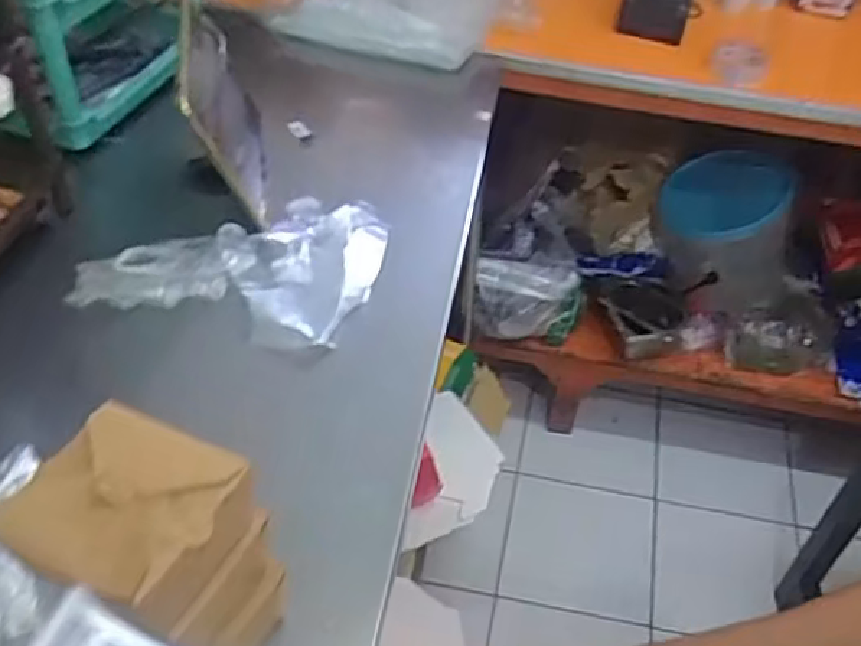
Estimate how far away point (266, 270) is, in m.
0.90
